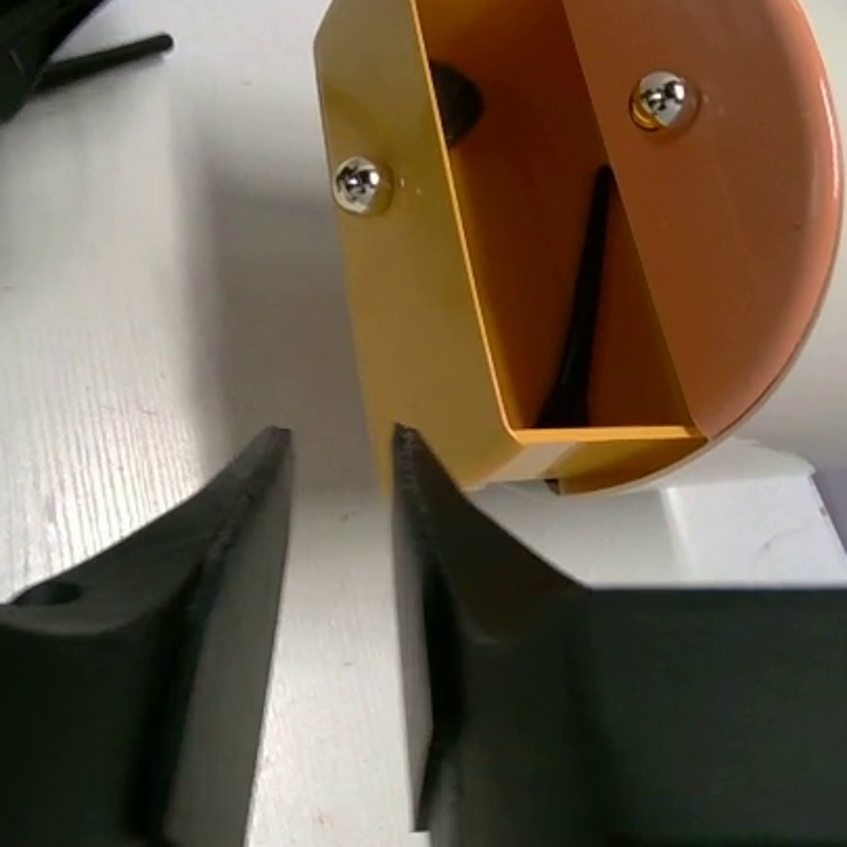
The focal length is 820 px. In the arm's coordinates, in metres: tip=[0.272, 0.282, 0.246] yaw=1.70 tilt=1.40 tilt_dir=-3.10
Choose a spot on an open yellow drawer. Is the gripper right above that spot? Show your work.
Open yellow drawer: at (417, 283)
Where the gripper would land: (101, 634)
Error right in the picture ≈ 0.063 m
Error up in the picture ≈ 0.101 m
Picture right, in the arm's axes = (cos(yaw), sin(yaw)) = (cos(1.70), sin(1.70)) = (-0.129, 0.992)
Picture up, in the arm's axes = (-sin(yaw), cos(yaw)) = (-0.992, -0.129)
Move = error right · picture right + error up · picture up = 0.063 · (-0.129, 0.992) + 0.101 · (-0.992, -0.129) = (-0.108, 0.049) m
New position = tip + move = (0.272, 0.282) + (-0.108, 0.049) = (0.164, 0.331) m
Length of the move = √((-0.108)² + 0.049²) = 0.119 m
Lined up (within 0.02 m)? 0.119 ≥ 0.02, so no
